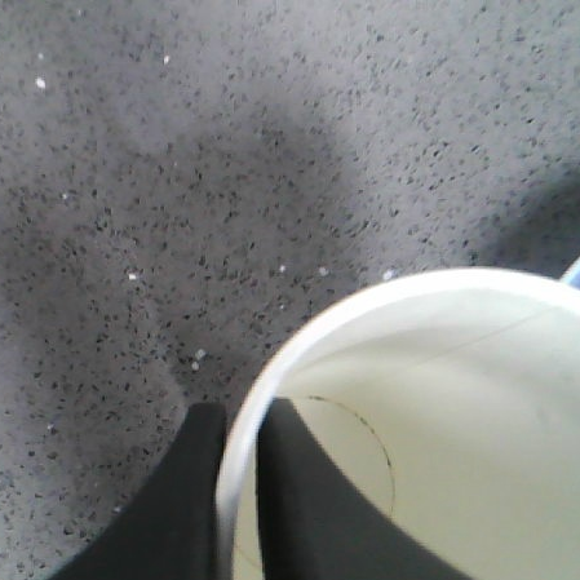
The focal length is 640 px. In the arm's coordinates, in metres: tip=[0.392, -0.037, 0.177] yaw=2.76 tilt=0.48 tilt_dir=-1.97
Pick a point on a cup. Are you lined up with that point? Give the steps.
Cup: at (488, 403)
Going straight down, the gripper lands at: (242, 443)
Error right in the picture ≈ 0.052 m
Error up in the picture ≈ 0.007 m
Picture right, in the arm's axes = (cos(yaw), sin(yaw)) = (cos(2.76), sin(2.76)) = (-0.928, 0.372)
Picture up, in the arm's axes = (-sin(yaw), cos(yaw)) = (-0.372, -0.928)
Move = error right × picture right + error up × picture up = 0.052 × (-0.928, 0.372) + 0.007 × (-0.372, -0.928) = (-0.051, 0.013) m
Target = tip + move = (0.392, -0.037) + (-0.051, 0.013) = (0.341, -0.024) m
Length of the move = √((-0.051)² + 0.013²) = 0.053 m
Lined up (within 0.02 m)? 0.053 ≥ 0.02, so no
